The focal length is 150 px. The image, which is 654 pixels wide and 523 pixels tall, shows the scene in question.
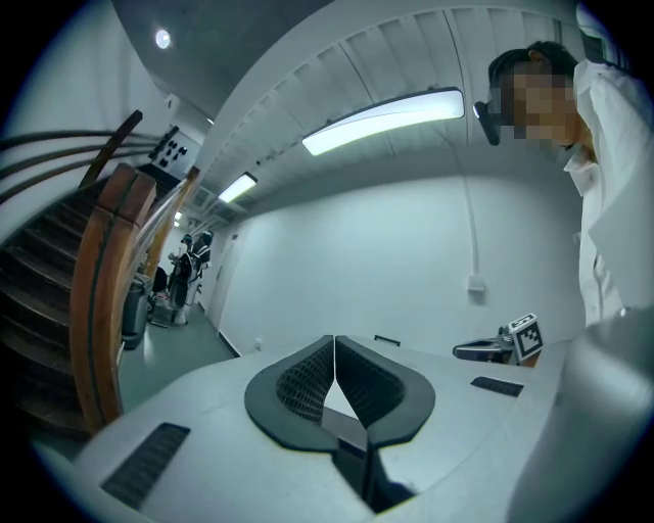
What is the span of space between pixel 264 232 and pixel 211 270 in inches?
88.53

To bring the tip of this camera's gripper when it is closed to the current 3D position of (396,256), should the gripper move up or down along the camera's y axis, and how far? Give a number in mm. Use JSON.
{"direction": "up", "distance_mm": 85}

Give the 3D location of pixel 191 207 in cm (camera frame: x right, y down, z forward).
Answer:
(-348.7, -134.3, 298.2)

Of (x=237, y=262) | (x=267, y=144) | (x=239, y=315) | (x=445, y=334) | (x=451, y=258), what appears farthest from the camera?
(x=237, y=262)

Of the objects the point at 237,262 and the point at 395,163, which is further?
the point at 237,262

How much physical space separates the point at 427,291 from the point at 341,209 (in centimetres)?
104.9

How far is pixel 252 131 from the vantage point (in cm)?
133.2

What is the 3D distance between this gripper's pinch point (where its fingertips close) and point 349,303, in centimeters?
104.4

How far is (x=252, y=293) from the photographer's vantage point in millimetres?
1828

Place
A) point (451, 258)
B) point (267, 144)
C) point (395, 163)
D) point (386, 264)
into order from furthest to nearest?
1. point (267, 144)
2. point (395, 163)
3. point (386, 264)
4. point (451, 258)

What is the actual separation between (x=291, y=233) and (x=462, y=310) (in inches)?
68.52

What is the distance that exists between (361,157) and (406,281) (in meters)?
1.401

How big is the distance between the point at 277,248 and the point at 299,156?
1.164 m

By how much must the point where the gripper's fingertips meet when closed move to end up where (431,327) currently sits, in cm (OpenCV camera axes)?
(58.5, 33.7, 66.7)

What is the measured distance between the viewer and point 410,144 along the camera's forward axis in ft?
3.873

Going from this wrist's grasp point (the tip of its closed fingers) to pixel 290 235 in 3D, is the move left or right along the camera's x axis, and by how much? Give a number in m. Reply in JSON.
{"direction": "left", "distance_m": 0.484}

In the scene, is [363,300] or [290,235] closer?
[363,300]

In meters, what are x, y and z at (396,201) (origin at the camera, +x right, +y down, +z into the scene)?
(0.546, -0.494, 1.177)

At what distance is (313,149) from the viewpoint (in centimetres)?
114.8

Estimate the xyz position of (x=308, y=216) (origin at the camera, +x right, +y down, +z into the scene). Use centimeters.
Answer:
(-26.3, -52.3, 172.9)

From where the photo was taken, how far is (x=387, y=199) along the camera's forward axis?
1232 millimetres

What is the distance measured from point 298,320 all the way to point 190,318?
2.497 m

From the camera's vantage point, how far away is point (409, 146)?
1206 millimetres

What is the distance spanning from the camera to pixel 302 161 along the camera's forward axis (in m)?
1.723

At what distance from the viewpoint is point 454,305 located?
29.38 inches

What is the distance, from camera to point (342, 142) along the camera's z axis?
3.377 ft

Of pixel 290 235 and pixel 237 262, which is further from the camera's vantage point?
pixel 237 262
